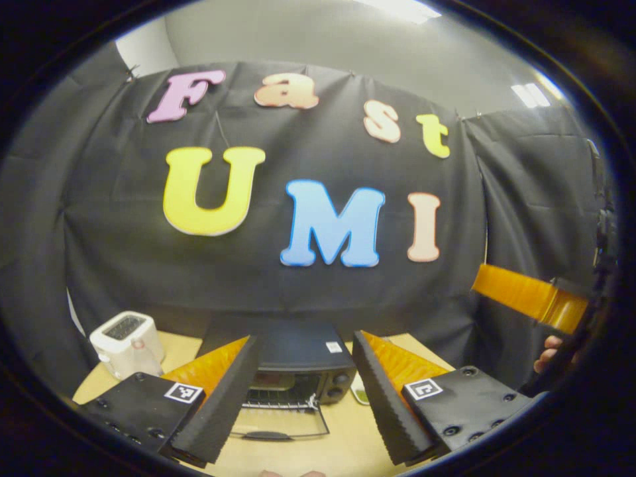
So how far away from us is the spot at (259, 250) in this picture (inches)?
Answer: about 14.9 inches
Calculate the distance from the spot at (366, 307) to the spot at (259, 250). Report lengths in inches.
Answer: about 10.8 inches
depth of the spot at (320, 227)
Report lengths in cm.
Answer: about 40.8 centimetres
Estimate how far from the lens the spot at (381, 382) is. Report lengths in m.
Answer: about 0.073 metres
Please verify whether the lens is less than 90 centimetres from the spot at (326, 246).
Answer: yes
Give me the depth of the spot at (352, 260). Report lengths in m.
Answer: about 0.427 metres
